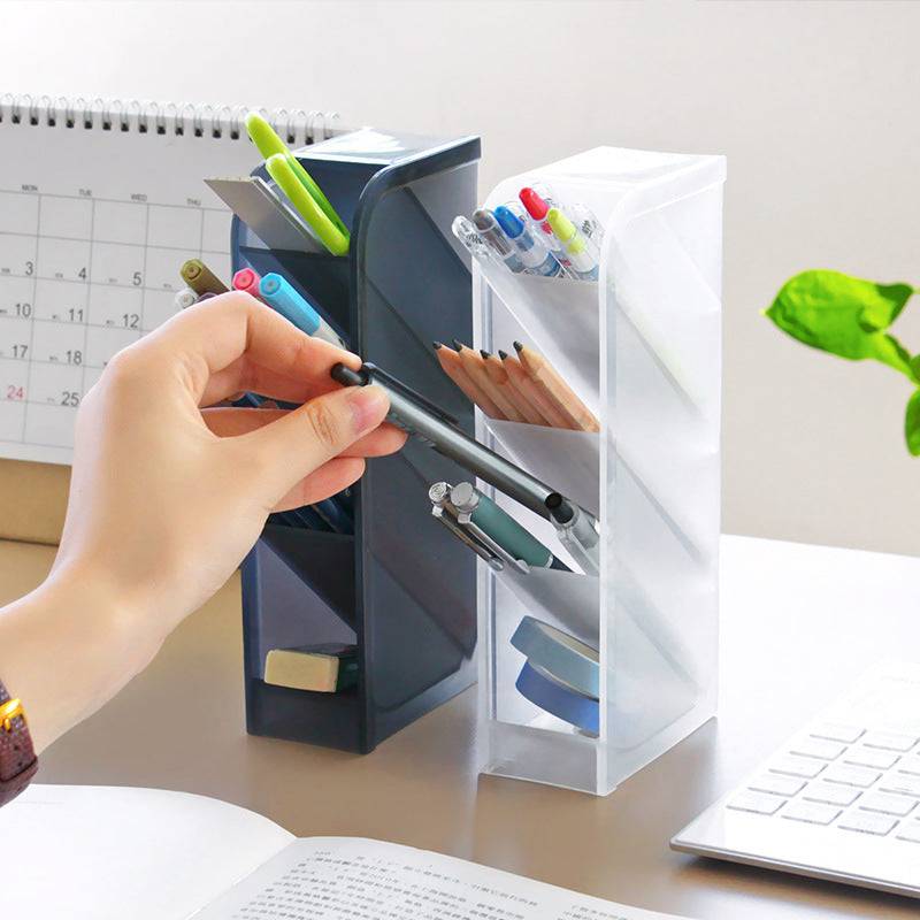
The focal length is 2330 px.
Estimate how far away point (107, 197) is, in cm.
100.3
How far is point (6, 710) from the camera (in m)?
0.660
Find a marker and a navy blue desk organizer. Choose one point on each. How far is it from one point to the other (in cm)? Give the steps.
Marker: pixel (450, 437), depth ≈ 77.5 cm
Navy blue desk organizer: pixel (392, 503), depth ≈ 81.1 cm
Difference across the image ≈ 3.0 cm
Depth difference = 81.1 - 77.5 = 3.6 cm
Total distance = sqrt(difference across the image^2 + depth difference^2) = sqrt(3.0^2 + 3.6^2) = 4.7 cm
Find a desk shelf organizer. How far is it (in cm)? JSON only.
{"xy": [616, 469], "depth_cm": 76.2}
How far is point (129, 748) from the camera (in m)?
0.816
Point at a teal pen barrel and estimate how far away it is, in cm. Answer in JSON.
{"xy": [501, 527], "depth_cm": 77.3}
